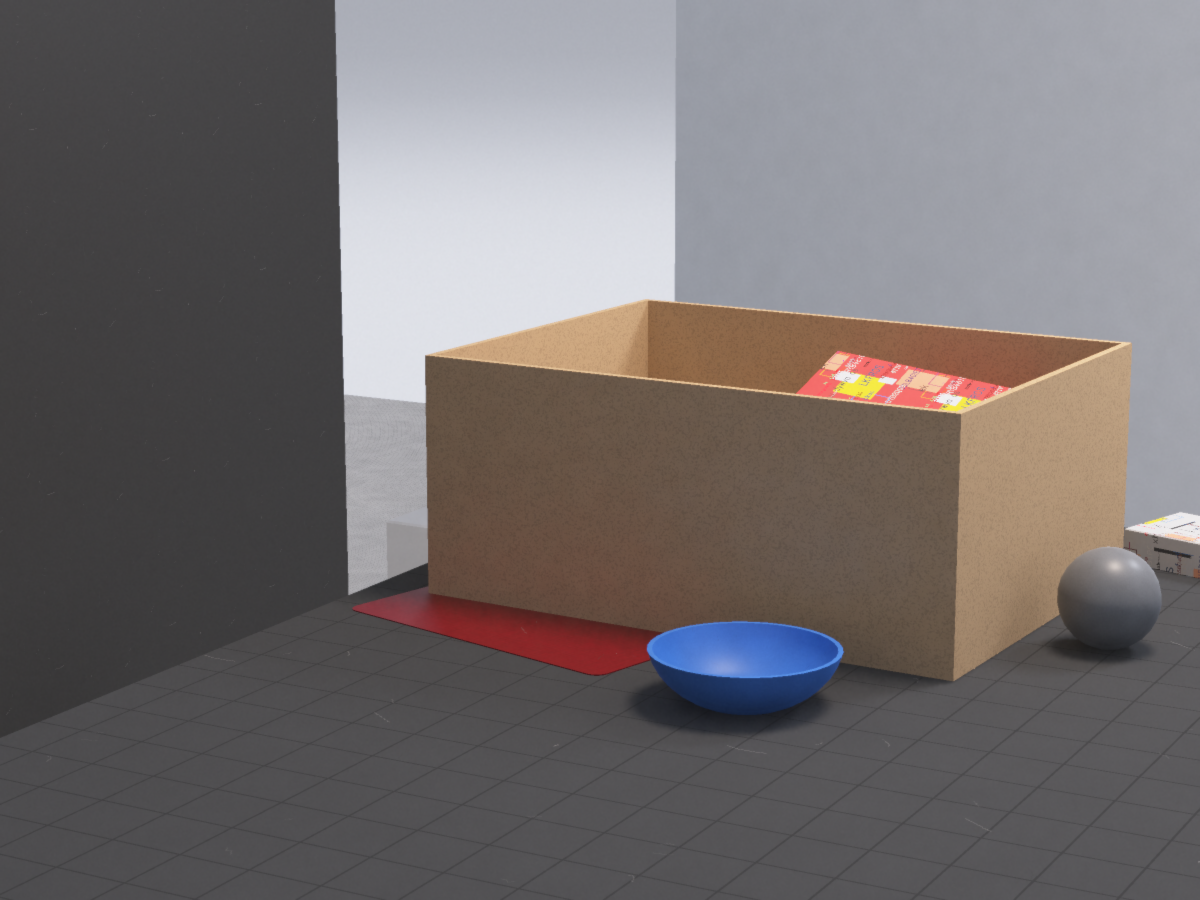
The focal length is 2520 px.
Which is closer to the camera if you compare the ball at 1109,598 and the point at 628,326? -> ball at 1109,598
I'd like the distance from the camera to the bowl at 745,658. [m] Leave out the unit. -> 1.57
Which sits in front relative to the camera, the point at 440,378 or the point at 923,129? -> point at 440,378
